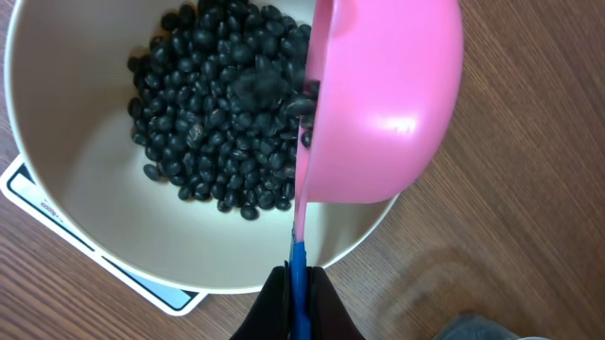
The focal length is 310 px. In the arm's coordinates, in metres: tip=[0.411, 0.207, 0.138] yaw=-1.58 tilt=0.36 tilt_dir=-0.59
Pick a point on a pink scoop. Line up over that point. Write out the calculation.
Pink scoop: at (388, 46)
Where the gripper would land: (268, 205)
Gap right in the picture ≈ 0.022 m
Gap up in the picture ≈ 0.068 m
Picture right, in the arm's axes = (cos(yaw), sin(yaw)) = (cos(-1.58), sin(-1.58)) = (-0.009, -1.000)
Picture up, in the arm's axes = (-sin(yaw), cos(yaw)) = (1.000, -0.009)
Move = gap right * picture right + gap up * picture up = 0.022 * (-0.009, -1.000) + 0.068 * (1.000, -0.009) = (0.068, -0.023) m
Target = tip + move = (0.411, 0.207) + (0.068, -0.023) = (0.479, 0.184) m
Length of the move = sqrt(0.068^2 + (-0.023)^2) = 0.072 m
Lined up before the move (within 0.02 m)? 0.072 >= 0.02, so no
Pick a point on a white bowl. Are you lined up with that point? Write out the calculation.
White bowl: at (192, 246)
Where the gripper would land: (268, 205)
Gap right in the picture ≈ -0.041 m
Gap up in the picture ≈ -0.012 m
Picture right, in the arm's axes = (cos(yaw), sin(yaw)) = (cos(-1.58), sin(-1.58)) = (-0.009, -1.000)
Picture up, in the arm's axes = (-sin(yaw), cos(yaw)) = (1.000, -0.009)
Move = gap right * picture right + gap up * picture up = -0.041 * (-0.009, -1.000) + (-0.012) * (1.000, -0.009) = (-0.012, 0.041) m
Target = tip + move = (0.411, 0.207) + (-0.012, 0.041) = (0.399, 0.248) m
Length of the move = sqrt((-0.012)^2 + 0.041^2) = 0.043 m
Lined up (within 0.02 m)? 0.043 >= 0.02, so no
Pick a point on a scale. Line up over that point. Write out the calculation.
Scale: at (175, 300)
Where the gripper would land: (268, 205)
Gap right in the picture ≈ -0.065 m
Gap up in the picture ≈ -0.077 m
Picture right, in the arm's axes = (cos(yaw), sin(yaw)) = (cos(-1.58), sin(-1.58)) = (-0.009, -1.000)
Picture up, in the arm's axes = (-sin(yaw), cos(yaw)) = (1.000, -0.009)
Move = gap right * picture right + gap up * picture up = -0.065 * (-0.009, -1.000) + (-0.077) * (1.000, -0.009) = (-0.076, 0.066) m
Target = tip + move = (0.411, 0.207) + (-0.076, 0.066) = (0.335, 0.273) m
Length of the move = sqrt((-0.076)^2 + 0.066^2) = 0.101 m
Lined up before the move (within 0.02 m)? 0.101 >= 0.02, so no
